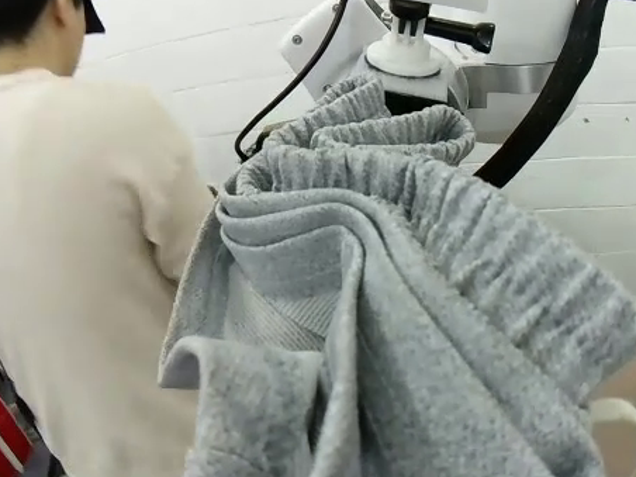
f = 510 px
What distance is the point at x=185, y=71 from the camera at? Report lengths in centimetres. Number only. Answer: 170.3
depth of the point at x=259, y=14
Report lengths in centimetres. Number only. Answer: 156.0
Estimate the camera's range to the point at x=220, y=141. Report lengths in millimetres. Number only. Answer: 1791
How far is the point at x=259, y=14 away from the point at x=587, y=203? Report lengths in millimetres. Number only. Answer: 1277
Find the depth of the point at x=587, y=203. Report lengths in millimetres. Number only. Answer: 1569
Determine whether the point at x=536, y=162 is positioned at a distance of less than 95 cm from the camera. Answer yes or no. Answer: no
